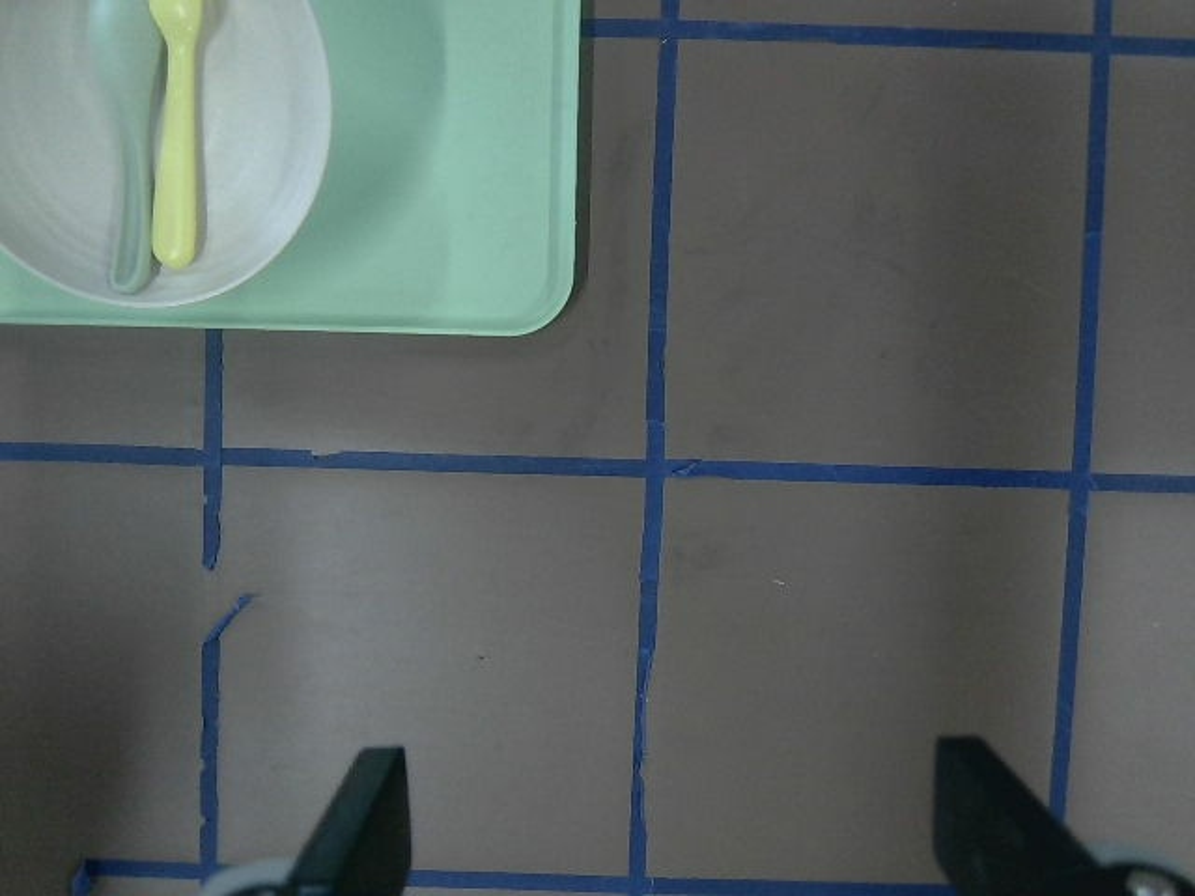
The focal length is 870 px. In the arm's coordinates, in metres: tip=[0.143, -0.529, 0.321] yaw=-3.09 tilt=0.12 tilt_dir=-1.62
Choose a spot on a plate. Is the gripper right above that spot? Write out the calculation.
Plate: pixel (264, 64)
Going straight down, the gripper lands at: (622, 559)
Error right in the image ≈ -0.188 m
Error up in the image ≈ 0.273 m
Image right, in the arm's axes = (cos(yaw), sin(yaw)) = (cos(-3.09), sin(-3.09)) = (-0.999, -0.052)
Image up, in the arm's axes = (-sin(yaw), cos(yaw)) = (0.052, -0.999)
Move = error right * image right + error up * image up = -0.188 * (-0.999, -0.052) + 0.273 * (0.052, -0.999) = (0.202, -0.263) m
New position = tip + move = (0.143, -0.529) + (0.202, -0.263) = (0.345, -0.792) m
Distance to move = sqrt(0.202^2 + (-0.263)^2) = 0.332 m
Lined up (within 0.02 m)? 0.332 >= 0.02, so no
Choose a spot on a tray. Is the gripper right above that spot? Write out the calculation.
Tray: pixel (441, 224)
Going straight down, the gripper lands at: (622, 559)
Error right in the image ≈ -0.096 m
Error up in the image ≈ 0.186 m
Image right, in the arm's axes = (cos(yaw), sin(yaw)) = (cos(-3.09), sin(-3.09)) = (-0.999, -0.052)
Image up, in the arm's axes = (-sin(yaw), cos(yaw)) = (0.052, -0.999)
Move = error right * image right + error up * image up = -0.096 * (-0.999, -0.052) + 0.186 * (0.052, -0.999) = (0.106, -0.181) m
New position = tip + move = (0.143, -0.529) + (0.106, -0.181) = (0.249, -0.710) m
Distance to move = sqrt(0.106^2 + (-0.181)^2) = 0.210 m
Lined up (within 0.02 m)? 0.210 >= 0.02, so no
